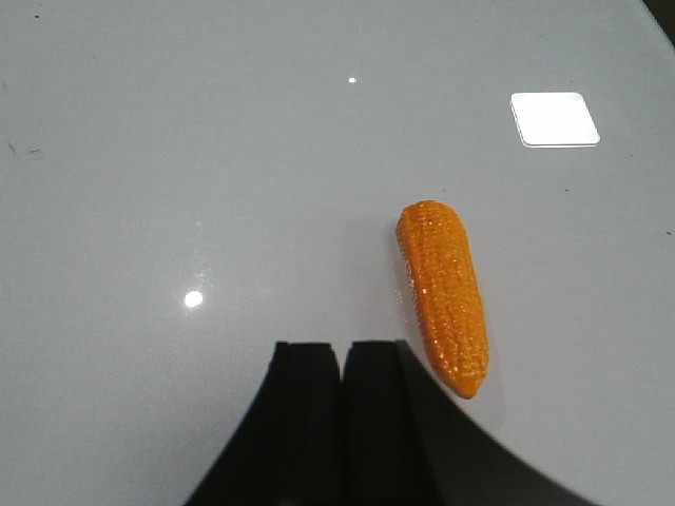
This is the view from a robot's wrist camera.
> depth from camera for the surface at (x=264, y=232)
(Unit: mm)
400 mm.
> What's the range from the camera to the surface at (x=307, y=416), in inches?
3 in.
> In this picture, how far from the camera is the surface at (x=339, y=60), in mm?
530 mm.
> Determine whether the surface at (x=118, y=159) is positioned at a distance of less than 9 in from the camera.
No.
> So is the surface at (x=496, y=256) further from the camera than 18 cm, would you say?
Yes.
